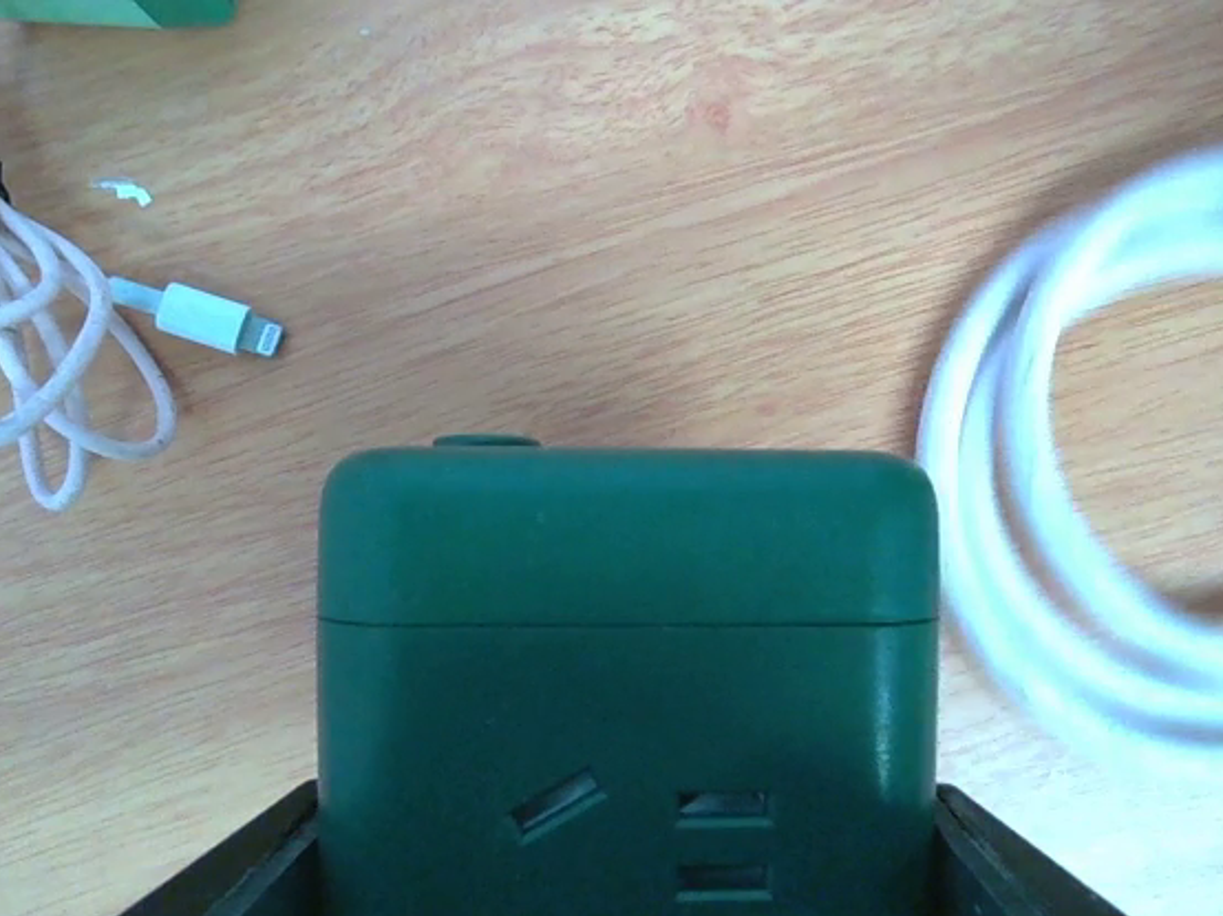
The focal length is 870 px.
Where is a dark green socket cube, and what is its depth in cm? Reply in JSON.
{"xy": [628, 683], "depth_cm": 7.2}
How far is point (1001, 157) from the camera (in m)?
0.157
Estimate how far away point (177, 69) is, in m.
0.160
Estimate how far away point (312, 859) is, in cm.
7.9
